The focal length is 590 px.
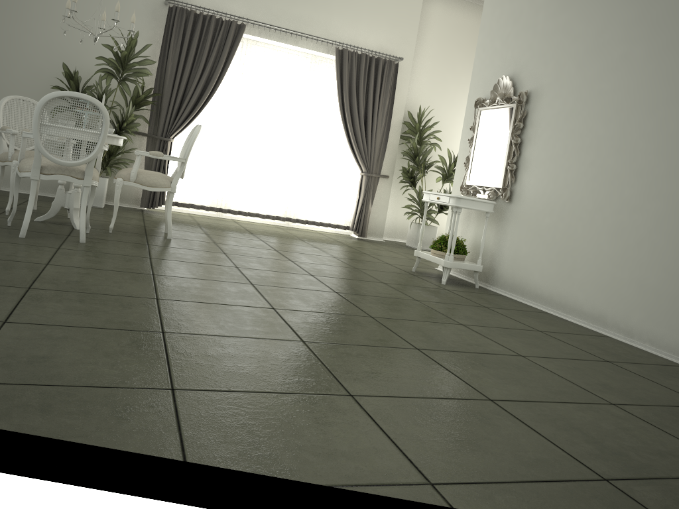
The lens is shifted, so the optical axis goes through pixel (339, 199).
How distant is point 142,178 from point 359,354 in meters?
3.16

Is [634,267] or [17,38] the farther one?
[17,38]

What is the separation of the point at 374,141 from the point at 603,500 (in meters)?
6.90

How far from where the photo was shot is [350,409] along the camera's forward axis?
6.33 ft

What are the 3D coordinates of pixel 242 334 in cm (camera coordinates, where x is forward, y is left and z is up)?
(260, 43, -60)

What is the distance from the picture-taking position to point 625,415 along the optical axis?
7.72 feet

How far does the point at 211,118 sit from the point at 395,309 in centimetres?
477

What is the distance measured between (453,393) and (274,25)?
21.6 ft

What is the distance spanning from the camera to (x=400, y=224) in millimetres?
9123

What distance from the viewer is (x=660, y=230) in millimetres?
3797

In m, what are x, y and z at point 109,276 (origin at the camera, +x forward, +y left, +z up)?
(3.31, 1.30, -0.44)

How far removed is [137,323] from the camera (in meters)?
2.50

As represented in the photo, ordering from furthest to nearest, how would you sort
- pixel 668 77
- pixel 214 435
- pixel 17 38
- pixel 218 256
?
pixel 17 38 > pixel 218 256 > pixel 668 77 > pixel 214 435

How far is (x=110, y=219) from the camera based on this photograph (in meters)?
5.89

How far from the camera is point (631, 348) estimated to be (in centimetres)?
372

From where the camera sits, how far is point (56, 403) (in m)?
1.62

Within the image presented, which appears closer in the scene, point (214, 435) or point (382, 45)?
point (214, 435)

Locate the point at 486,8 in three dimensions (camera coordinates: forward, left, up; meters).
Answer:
(6.18, -1.55, 2.01)

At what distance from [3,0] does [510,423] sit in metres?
7.29

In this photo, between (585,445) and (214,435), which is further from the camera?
(585,445)

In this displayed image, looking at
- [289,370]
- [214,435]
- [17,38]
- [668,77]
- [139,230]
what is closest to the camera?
[214,435]

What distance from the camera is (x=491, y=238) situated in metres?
5.51

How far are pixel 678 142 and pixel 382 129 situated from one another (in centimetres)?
483
